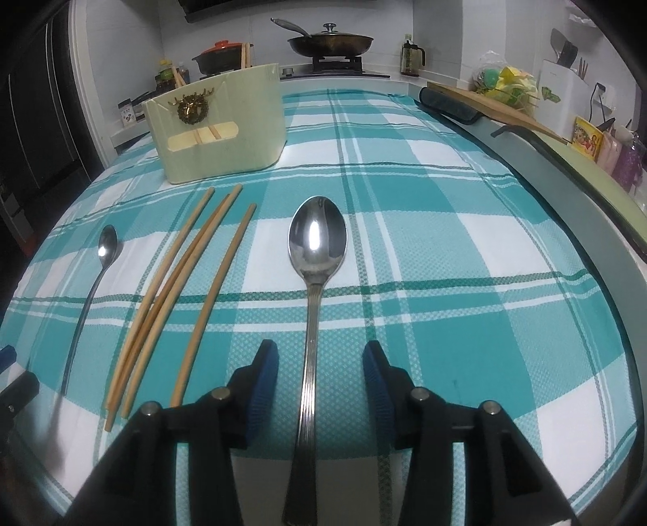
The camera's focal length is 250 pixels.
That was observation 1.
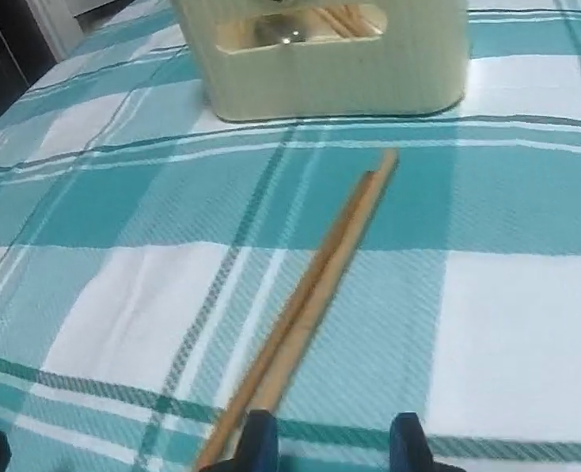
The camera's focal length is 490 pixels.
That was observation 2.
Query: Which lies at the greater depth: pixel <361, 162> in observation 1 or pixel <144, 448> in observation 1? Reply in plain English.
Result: Of pixel <361, 162> in observation 1 and pixel <144, 448> in observation 1, the one with the larger depth is pixel <361, 162> in observation 1.
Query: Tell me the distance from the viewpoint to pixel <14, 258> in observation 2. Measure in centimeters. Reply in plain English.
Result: From the look of it, pixel <14, 258> in observation 2 is 26.9 cm from the camera.
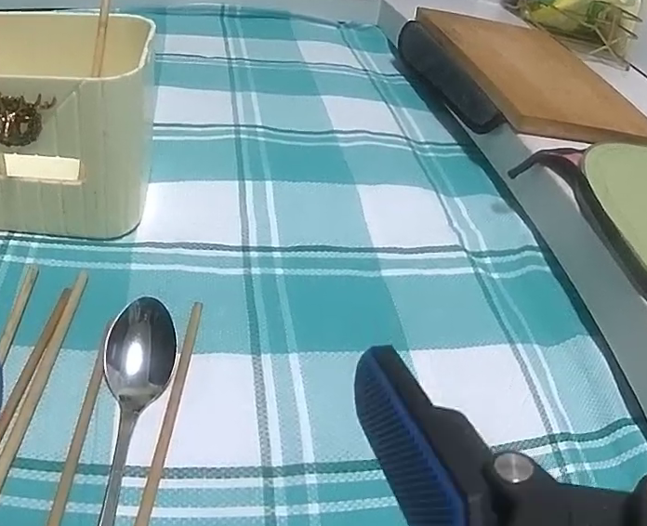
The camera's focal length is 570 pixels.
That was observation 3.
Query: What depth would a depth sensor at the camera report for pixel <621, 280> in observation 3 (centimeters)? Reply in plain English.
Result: The distance from the camera to pixel <621, 280> in observation 3 is 36.6 cm.
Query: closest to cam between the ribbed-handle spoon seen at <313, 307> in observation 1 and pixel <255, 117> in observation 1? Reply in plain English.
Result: Of the ribbed-handle spoon seen at <313, 307> in observation 1 and pixel <255, 117> in observation 1, nearest the camera position is the ribbed-handle spoon seen at <313, 307> in observation 1.
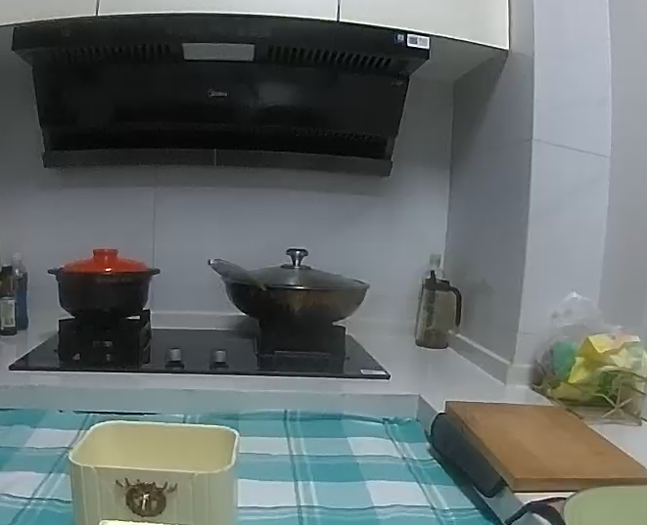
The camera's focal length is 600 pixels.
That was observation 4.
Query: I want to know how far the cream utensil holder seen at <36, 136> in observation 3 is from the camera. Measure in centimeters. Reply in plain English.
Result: From the look of it, the cream utensil holder seen at <36, 136> in observation 3 is 31.5 cm from the camera.
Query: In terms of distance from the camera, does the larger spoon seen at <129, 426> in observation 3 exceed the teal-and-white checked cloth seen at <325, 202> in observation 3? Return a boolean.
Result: false
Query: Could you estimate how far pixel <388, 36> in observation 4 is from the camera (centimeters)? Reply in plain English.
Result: The distance between the camera and pixel <388, 36> in observation 4 comes out to 122.7 cm.
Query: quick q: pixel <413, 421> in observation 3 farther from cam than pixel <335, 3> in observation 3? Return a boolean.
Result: false
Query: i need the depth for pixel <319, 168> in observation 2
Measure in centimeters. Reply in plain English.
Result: The camera is separated from pixel <319, 168> in observation 2 by 24.0 cm.
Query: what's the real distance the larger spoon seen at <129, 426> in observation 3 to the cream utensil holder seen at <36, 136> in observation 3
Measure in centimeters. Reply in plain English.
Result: A straight line from the larger spoon seen at <129, 426> in observation 3 to the cream utensil holder seen at <36, 136> in observation 3 would be 18.6 cm long.
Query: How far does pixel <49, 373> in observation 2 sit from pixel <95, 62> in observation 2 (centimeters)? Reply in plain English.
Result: The vector from pixel <95, 62> in observation 2 to pixel <49, 373> in observation 2 has a length of 44.1 cm.
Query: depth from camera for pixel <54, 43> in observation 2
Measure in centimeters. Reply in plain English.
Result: Pixel <54, 43> in observation 2 appears at a camera distance of 79.9 cm.
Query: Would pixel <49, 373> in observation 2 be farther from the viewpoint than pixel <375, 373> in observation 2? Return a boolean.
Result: true
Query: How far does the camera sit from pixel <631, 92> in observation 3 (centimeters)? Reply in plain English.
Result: The distance between the camera and pixel <631, 92> in observation 3 comes out to 71.0 cm.
